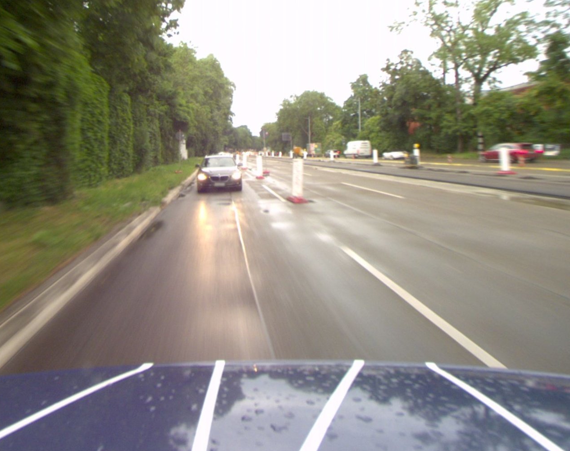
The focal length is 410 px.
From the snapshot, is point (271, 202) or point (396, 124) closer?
point (271, 202)

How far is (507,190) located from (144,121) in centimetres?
1869

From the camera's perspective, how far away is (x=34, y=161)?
357 inches

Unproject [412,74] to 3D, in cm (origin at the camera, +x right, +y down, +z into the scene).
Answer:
(1337, -1640, 4492)

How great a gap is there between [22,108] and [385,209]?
942cm

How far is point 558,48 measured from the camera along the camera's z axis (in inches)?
1270

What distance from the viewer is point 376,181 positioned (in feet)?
67.4

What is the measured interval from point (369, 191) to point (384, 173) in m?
9.99

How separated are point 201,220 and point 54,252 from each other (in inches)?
180

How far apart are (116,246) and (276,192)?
33.1 ft

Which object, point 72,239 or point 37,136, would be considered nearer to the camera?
point 72,239

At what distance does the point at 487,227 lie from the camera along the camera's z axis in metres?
9.30

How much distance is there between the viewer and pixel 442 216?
1060 cm

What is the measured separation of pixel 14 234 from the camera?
7.10 m

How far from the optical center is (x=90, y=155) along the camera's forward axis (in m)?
14.1

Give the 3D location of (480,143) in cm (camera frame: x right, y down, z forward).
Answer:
(1859, -832, 4284)

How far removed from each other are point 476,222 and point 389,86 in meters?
44.9

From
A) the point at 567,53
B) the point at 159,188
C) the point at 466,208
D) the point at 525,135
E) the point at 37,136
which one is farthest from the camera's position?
the point at 525,135

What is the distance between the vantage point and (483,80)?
141ft

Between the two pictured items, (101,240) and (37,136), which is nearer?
(101,240)

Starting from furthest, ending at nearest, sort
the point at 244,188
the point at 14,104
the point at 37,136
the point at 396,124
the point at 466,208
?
the point at 396,124, the point at 244,188, the point at 466,208, the point at 37,136, the point at 14,104

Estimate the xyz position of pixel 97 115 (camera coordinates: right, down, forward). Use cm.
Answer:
(-714, -408, 1412)

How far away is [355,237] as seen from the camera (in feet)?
27.3
